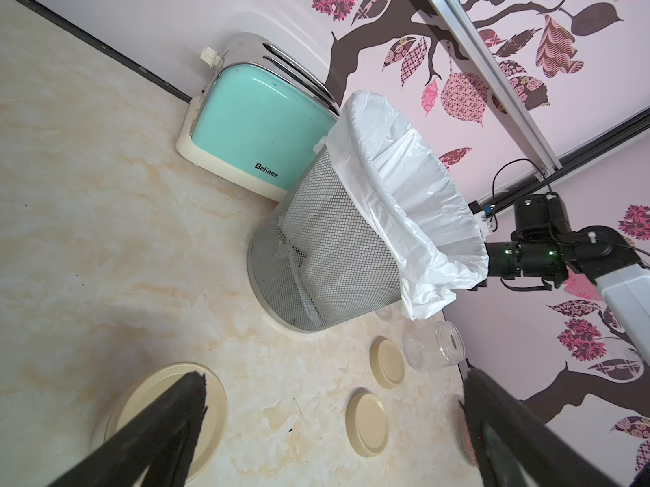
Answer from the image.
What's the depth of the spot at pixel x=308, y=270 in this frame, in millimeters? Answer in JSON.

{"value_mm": 380}

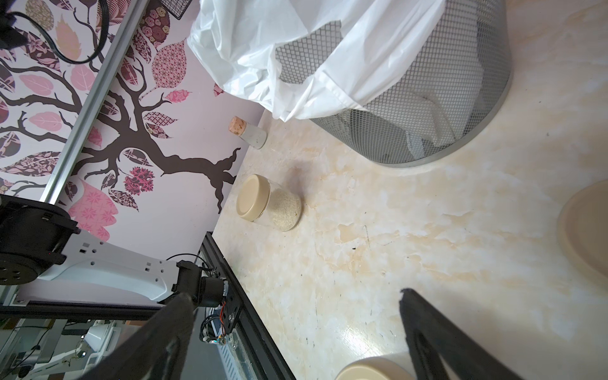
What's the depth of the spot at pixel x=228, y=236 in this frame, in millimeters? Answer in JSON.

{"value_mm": 669}

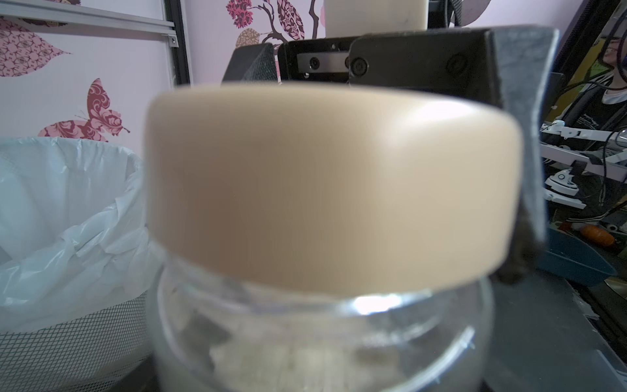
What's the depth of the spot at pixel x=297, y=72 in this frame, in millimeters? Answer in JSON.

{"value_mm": 121}

